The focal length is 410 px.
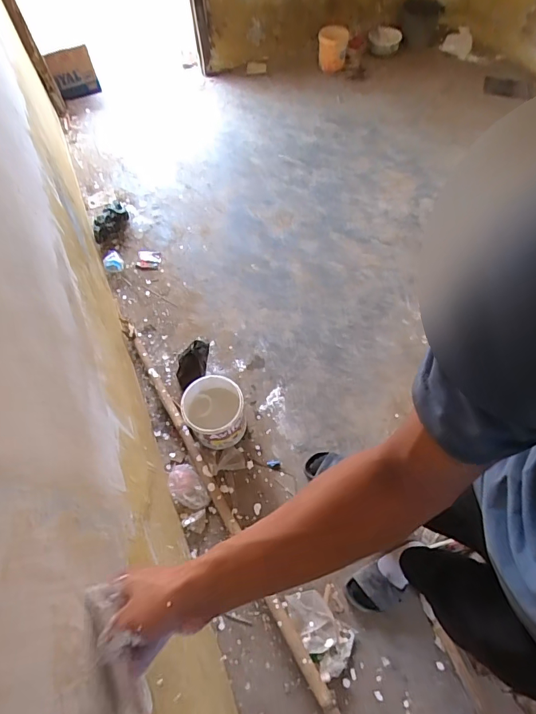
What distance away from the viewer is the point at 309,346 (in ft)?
5.012

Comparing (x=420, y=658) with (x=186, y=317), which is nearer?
(x=420, y=658)

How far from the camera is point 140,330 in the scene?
1.496 metres

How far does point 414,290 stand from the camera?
5.385 feet

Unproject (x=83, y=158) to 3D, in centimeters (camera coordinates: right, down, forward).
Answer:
(-83.0, -89.2, 186.0)

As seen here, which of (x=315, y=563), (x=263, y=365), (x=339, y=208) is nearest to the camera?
(x=315, y=563)

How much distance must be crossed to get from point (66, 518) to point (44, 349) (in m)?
0.304

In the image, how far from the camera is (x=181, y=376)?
4.366 feet

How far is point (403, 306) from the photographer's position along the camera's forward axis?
1.603 metres

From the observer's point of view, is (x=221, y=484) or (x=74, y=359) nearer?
(x=74, y=359)

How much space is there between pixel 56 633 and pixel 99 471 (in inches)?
12.56

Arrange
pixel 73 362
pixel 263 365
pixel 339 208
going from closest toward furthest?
pixel 73 362 < pixel 263 365 < pixel 339 208

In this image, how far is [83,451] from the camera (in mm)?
653

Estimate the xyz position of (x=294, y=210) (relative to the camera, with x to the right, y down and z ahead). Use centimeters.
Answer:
(11.5, -63.5, 178.9)

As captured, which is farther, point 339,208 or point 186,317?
point 339,208

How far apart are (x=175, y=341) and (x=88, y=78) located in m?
1.682

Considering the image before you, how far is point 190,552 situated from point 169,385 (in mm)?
538

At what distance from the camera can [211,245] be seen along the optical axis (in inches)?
67.34

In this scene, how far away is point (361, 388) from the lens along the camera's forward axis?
1429 millimetres

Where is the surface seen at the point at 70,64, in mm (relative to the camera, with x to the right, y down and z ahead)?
(-1033, -1533, 2166)

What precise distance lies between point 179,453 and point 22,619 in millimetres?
994

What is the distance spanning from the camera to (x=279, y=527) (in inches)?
15.51

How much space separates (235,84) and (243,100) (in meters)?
0.249
